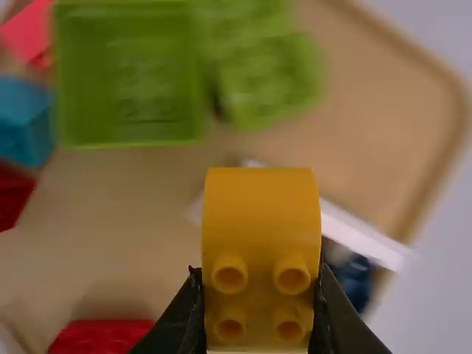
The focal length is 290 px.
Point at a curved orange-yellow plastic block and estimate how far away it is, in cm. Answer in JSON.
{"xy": [261, 231], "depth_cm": 7.2}
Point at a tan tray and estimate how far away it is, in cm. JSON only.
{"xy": [104, 243], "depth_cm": 16.7}
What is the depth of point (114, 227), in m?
0.17
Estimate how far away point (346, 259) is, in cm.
16.1
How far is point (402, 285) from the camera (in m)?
0.19
